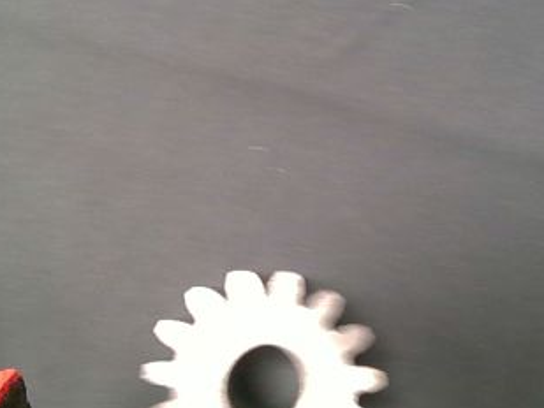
**Distance from camera to the spot at pixel (377,342): does it exceed 30 centimetres? Answer yes or no.**
No.

**The smaller gear at (266,386) is how far from the camera? Roughly is fine. Answer in a sentence.**
From the lens, the smaller gear at (266,386) is about 15 centimetres away.

**How far is the spot at pixel (53,282) from me, looking through this camera? Roughly is fine. Answer in a sentence.**
The range from the camera to the spot at pixel (53,282) is 16 centimetres.

**please estimate depth for the spot at pixel (187,245)
Roughly is fine. Answer in a sentence.**
Measured from the camera, the spot at pixel (187,245) is 15 centimetres away.

**Let me know whether the spot at pixel (37,115) is farther from the camera than 33 centimetres. Answer yes or no.**
No.

**What distance separates the spot at pixel (458,294) from the camera? Roughly is fine. Answer in a sentence.**
As far as I can tell, the spot at pixel (458,294) is 15 centimetres from the camera.

**What's the camera's distance to the spot at pixel (384,271)? Roughly is fine. Answer in a sentence.**
From where the picture was taken, the spot at pixel (384,271) is about 15 centimetres away.

**What's the z-distance of the spot at pixel (469,46) from the camera? Roughly is fine. Answer in a sentence.**
The distance from the camera to the spot at pixel (469,46) is 16 centimetres.

